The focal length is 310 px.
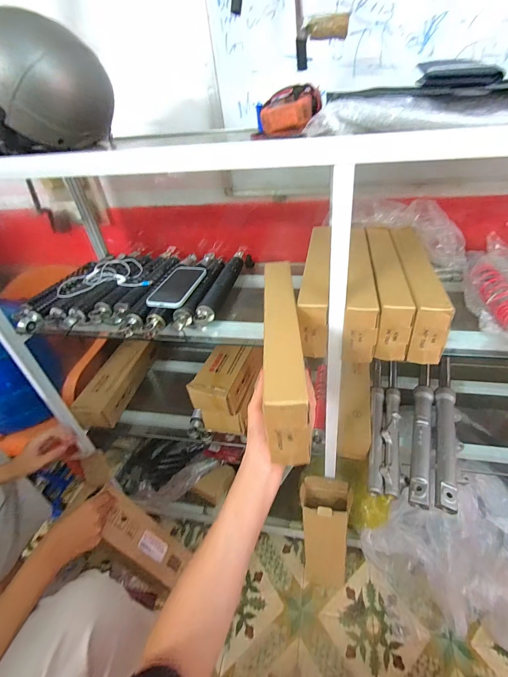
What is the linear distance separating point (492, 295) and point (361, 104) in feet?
1.516

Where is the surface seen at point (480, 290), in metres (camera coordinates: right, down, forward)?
(0.482, -0.105, 0.599)

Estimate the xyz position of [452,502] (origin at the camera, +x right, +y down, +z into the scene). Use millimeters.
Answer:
(415, 331, 645)

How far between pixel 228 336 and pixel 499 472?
32.43 inches

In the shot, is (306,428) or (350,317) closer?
(306,428)

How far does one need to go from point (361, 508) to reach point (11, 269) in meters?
1.314

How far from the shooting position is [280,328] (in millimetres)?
450

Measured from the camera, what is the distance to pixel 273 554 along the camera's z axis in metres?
1.082

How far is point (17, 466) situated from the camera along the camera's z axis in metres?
0.767

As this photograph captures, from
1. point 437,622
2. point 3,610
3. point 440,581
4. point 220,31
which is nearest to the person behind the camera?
point 3,610

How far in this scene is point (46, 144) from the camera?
52.4 centimetres

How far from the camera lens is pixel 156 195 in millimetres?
1044

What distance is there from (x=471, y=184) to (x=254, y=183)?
56.6 centimetres

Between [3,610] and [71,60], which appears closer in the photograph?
[71,60]

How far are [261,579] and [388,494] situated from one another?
58.9 centimetres

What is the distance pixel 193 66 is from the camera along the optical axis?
693 millimetres

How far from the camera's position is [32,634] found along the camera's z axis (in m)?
0.556

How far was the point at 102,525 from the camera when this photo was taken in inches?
27.65

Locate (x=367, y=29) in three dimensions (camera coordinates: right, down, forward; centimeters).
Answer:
(24.4, -67.0, 56.1)

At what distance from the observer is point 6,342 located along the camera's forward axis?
719 mm

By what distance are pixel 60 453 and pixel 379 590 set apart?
3.169 feet

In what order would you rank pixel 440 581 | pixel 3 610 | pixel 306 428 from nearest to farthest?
pixel 306 428
pixel 3 610
pixel 440 581

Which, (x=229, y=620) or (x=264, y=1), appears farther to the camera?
(x=264, y=1)
